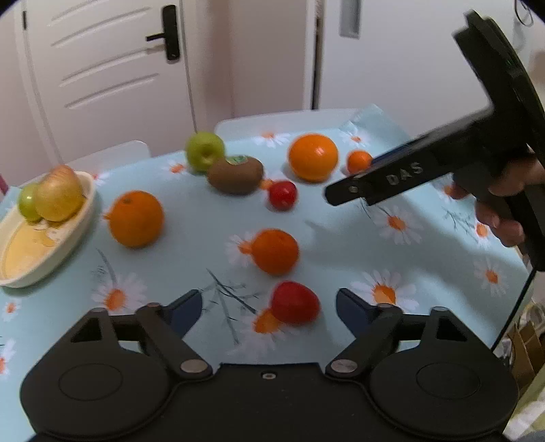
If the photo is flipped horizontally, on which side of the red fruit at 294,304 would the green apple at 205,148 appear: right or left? right
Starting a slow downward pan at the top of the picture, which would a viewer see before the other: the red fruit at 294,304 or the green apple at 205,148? the green apple
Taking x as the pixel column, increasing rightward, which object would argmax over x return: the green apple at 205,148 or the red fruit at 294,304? the red fruit
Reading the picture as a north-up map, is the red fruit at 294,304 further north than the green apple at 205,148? no
